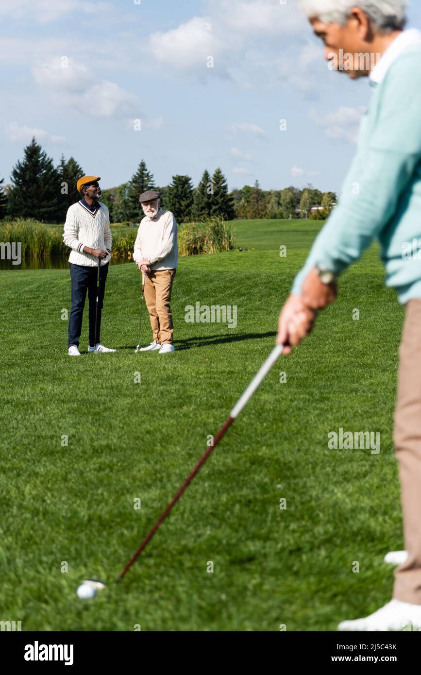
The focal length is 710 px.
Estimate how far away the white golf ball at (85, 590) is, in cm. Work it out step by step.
Endpoints: (76, 591), (96, 591)
Actual size ≈ 8.3 cm
Apparent size = 96 − 76 = 20 px
Depth = focal length × actual size ÷ apparent size = 710 × 8.3 ÷ 20 = 294.7 cm
